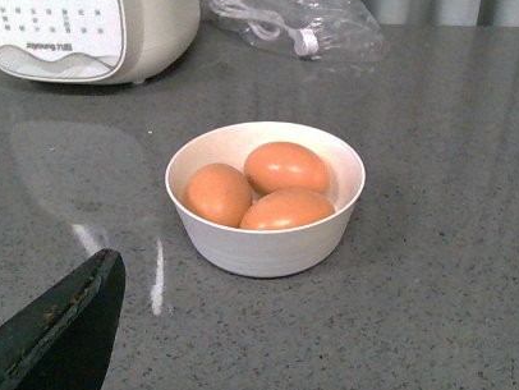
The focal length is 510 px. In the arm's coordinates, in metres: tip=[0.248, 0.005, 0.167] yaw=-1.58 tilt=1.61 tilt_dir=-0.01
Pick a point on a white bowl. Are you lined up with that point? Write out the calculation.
White bowl: pixel (265, 248)
Spot straight below the gripper: below the picture
Gap right in the picture: about -0.018 m
Gap up in the picture: about 0.134 m
Picture right, in the arm's axes = (cos(yaw), sin(yaw)) = (cos(-1.58), sin(-1.58)) = (-0.009, -1.000)
Picture up, in the arm's axes = (-sin(yaw), cos(yaw)) = (1.000, -0.009)
Move = gap right * picture right + gap up * picture up = -0.018 * (-0.009, -1.000) + 0.134 * (1.000, -0.009) = (0.134, 0.017) m
Target = tip + move = (0.248, 0.005) + (0.134, 0.017) = (0.382, 0.022) m
Distance to move = sqrt(0.134^2 + 0.017^2) = 0.135 m
Lined up (within 0.02 m)? 0.135 >= 0.02, so no
